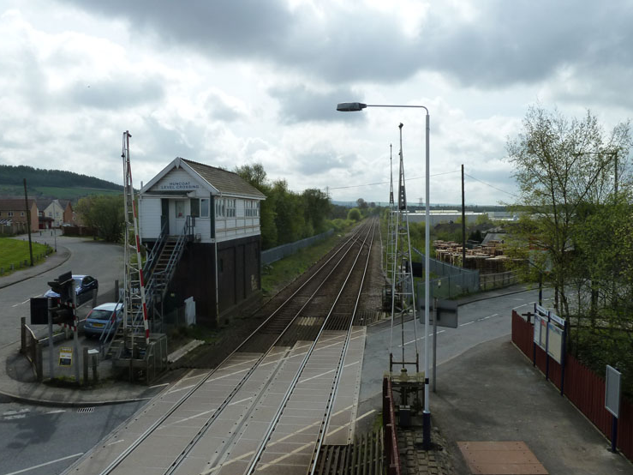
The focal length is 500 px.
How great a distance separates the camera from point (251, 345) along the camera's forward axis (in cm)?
2110

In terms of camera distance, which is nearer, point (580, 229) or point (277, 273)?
point (580, 229)

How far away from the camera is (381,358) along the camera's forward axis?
19.0 meters

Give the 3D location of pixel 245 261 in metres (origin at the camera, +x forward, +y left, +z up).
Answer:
(28.56, 4.06, -1.35)

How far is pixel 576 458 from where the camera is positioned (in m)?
10.8

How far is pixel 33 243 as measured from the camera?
64.7 m

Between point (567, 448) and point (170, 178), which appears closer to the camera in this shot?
point (567, 448)

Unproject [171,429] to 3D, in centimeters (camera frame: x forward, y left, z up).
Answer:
(1287, 374, -494)

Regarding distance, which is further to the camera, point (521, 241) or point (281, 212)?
point (281, 212)

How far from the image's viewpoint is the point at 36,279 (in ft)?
130

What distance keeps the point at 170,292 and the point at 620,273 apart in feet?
61.9

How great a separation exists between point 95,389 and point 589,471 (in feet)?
45.2

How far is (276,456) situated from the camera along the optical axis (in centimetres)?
1129

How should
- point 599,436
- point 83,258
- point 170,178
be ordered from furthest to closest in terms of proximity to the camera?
point 83,258 > point 170,178 > point 599,436

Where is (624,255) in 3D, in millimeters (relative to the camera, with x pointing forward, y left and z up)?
(11536, -7209, -412)

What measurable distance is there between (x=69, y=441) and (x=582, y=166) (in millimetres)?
18314

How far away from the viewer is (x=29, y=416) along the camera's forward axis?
13783mm

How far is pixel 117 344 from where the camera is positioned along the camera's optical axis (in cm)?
1892

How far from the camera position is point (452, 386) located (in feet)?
51.2

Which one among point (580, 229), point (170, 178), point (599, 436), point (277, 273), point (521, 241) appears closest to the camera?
point (599, 436)

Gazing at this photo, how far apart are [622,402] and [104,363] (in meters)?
16.2

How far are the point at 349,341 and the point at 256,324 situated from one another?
213 inches

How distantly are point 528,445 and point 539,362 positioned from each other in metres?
6.37
